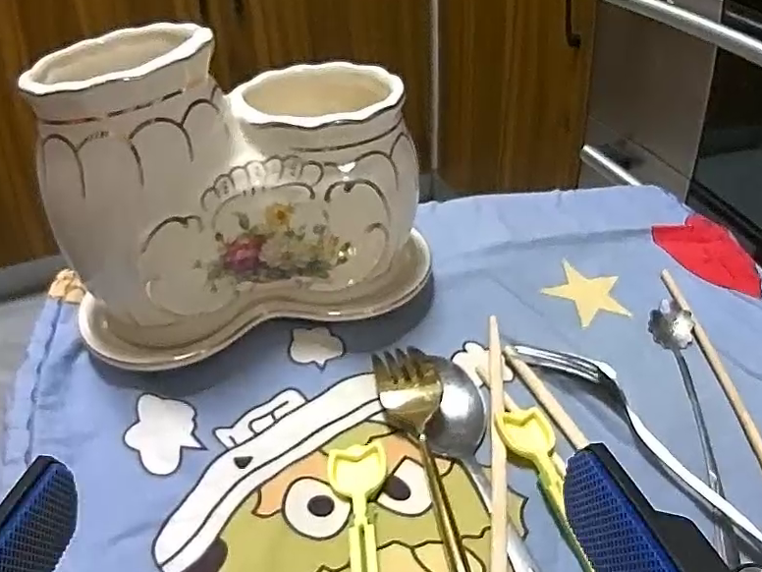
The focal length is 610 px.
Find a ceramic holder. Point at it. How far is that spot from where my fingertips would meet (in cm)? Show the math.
Where the fingertips would meet: at (321, 448), depth ~ 13.1 cm
Ceramic holder: at (222, 201), depth ~ 24.3 cm
Forward = object depth - fingertip depth = 24.3 - 13.1 = 11.2 cm
Right of the fingertips ~ -4.0 cm
Down from the fingertips ~ -7.1 cm
Straight-line distance = sqrt(forward**2 + right**2 + down**2) = sqrt(11.2**2 + (-4.0)**2 + (-7.1)**2) = 13.9 cm
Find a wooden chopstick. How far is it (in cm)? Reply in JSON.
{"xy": [500, 526], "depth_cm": 20.7}
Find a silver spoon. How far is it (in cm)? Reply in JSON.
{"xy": [458, 413], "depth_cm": 25.0}
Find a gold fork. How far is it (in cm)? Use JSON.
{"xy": [410, 378], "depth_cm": 26.1}
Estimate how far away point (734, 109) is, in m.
0.483
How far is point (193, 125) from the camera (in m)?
0.228
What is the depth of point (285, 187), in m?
0.250
